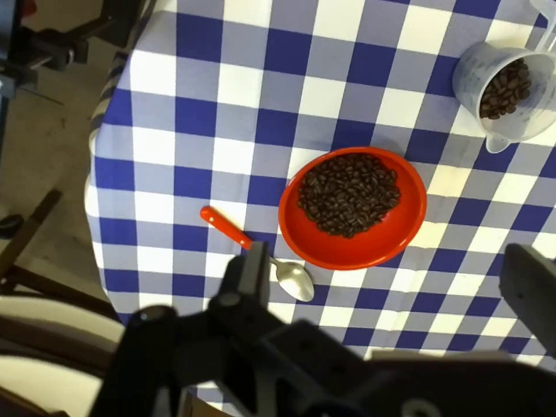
Quick one: depth of point (244, 350), in centimetres?
approximately 10.4 cm
Work out how far the translucent measuring jug at (541, 104) is from the camera's viewpoint. Use centimetres.
approximately 44.6 cm
Which is at less depth: point (167, 157) or point (138, 264)?
point (167, 157)
How far from the camera would you say the spout at (496, 142) is, in centimetres?
approximately 48.2 cm
Compared with point (530, 360), is point (79, 89) closer to the camera? True or false?
false
Distance between the spout at (496, 142) and point (29, 183) please
Use centimetres.
approximately 137.6 cm
I want to know how far point (180, 379) is from the camera. Use centimetres.
approximately 11.2 cm
Range to point (29, 183), in centimetres?
approximately 138.8 cm
